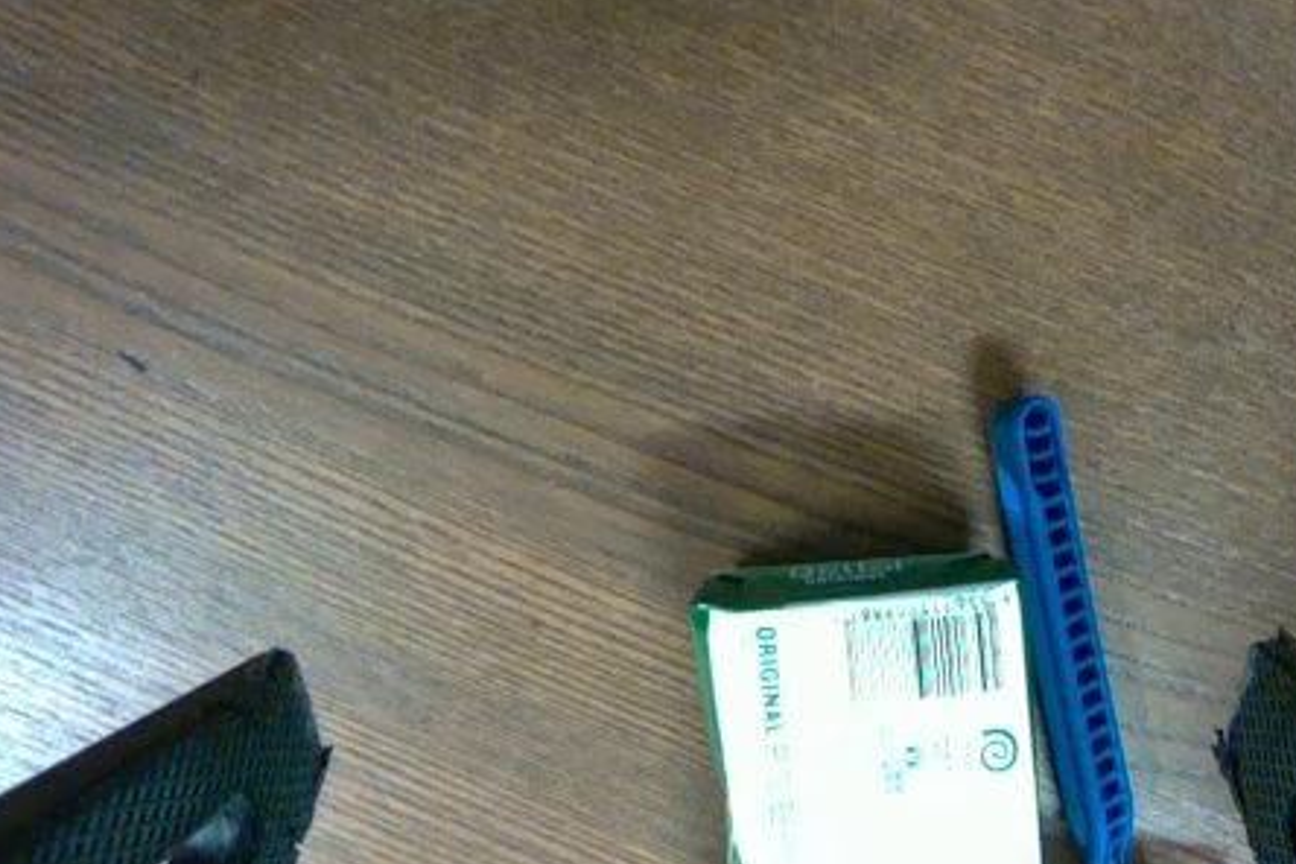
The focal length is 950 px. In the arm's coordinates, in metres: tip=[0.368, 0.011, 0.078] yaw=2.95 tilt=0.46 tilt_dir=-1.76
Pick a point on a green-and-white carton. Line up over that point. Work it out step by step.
Green-and-white carton: pixel (859, 655)
Going straight down, the gripper lands at: (777, 548)
Error right in the picture ≈ 0.013 m
Error up in the picture ≈ -0.014 m
Picture right, in the arm's axes = (cos(yaw), sin(yaw)) = (cos(2.95), sin(2.95)) = (-0.982, 0.190)
Picture up, in the arm's axes = (-sin(yaw), cos(yaw)) = (-0.190, -0.982)
Move = error right × picture right + error up × picture up = 0.013 × (-0.982, 0.190) + (-0.014) × (-0.190, -0.982) = (-0.010, 0.016) m
New position = tip + move = (0.368, 0.011) + (-0.010, 0.016) = (0.358, 0.027) m
Length of the move = √((-0.010)² + 0.016²) = 0.019 m
Lined up already (within 0.02 m)? 0.019 < 0.02, so yes
